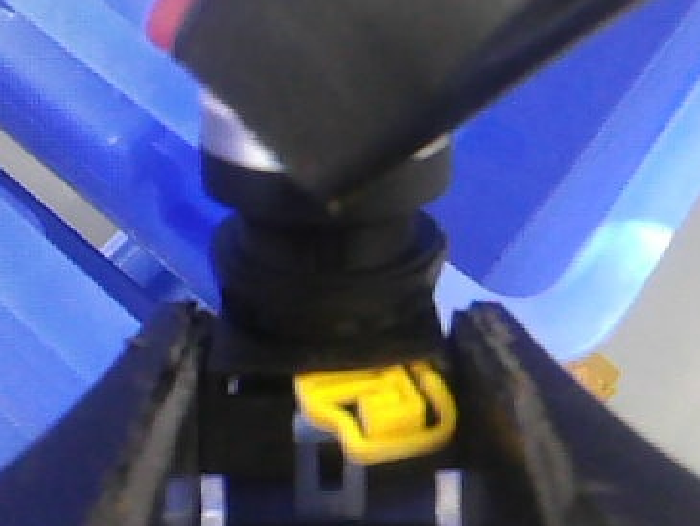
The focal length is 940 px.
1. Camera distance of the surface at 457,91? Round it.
The surface at 457,91 sits about 3 in away.
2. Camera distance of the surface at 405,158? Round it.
4 in, roughly.
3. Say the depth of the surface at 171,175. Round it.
About 10 in from the camera.
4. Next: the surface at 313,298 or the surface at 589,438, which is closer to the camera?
I'd say the surface at 589,438.
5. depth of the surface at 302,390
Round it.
Close to 4 in.
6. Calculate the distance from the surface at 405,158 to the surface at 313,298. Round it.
Approximately 1 in.
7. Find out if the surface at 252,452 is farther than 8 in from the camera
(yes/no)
No
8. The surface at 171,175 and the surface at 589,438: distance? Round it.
Approximately 7 in.
